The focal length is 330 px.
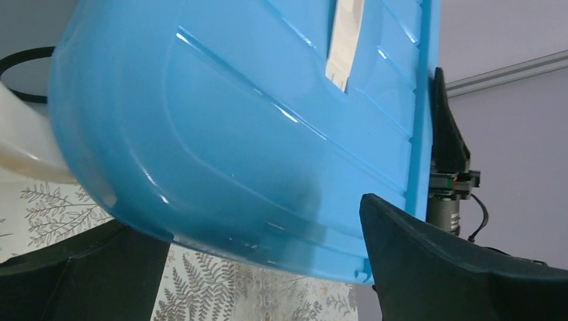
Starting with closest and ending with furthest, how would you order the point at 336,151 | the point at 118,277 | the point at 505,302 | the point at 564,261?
the point at 505,302
the point at 118,277
the point at 336,151
the point at 564,261

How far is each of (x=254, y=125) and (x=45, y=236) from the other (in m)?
0.206

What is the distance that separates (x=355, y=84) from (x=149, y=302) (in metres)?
0.149

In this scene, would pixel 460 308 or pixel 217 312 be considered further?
pixel 217 312

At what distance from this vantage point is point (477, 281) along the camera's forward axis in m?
0.067

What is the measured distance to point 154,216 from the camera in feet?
0.310

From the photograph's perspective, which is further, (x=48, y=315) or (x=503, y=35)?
(x=503, y=35)

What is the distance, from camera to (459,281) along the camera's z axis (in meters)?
0.073

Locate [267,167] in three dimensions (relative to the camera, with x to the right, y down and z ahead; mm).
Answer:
(-7, 3, 134)

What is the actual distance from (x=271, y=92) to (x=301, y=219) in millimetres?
56

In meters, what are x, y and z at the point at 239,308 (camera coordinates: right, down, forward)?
(-0.054, 0.178, 0.399)

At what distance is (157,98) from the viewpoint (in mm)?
96

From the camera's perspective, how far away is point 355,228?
0.178 metres

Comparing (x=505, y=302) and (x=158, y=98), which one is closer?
(x=505, y=302)

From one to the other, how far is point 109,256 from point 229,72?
74 mm

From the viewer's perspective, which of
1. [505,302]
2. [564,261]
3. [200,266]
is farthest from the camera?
[564,261]

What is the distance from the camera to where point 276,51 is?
5.72 inches

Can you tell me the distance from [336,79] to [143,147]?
0.116 metres

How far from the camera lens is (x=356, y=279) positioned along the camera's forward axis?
17.2 centimetres

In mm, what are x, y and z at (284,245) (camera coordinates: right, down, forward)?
(0, 34, 134)

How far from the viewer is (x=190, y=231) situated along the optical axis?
0.101 meters

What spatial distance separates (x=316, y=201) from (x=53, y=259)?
10.6 cm

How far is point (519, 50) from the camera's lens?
26.91 inches
